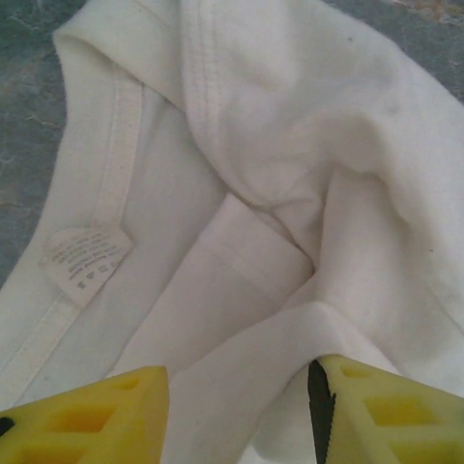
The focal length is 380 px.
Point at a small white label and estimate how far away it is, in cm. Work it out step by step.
Pixel: (81, 256)
Opposite edges: (56, 283), (112, 227)
Apparent size = √((112 − 56)² + (283 − 227)²) = 79 px
Actual size ≈ 3.0 cm
Depth = focal length × actual size ÷ apparent size = 380 × 3.0 ÷ 79 = 14.4 cm
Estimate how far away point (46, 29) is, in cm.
14.0
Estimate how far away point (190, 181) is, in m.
0.147
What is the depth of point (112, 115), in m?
0.143
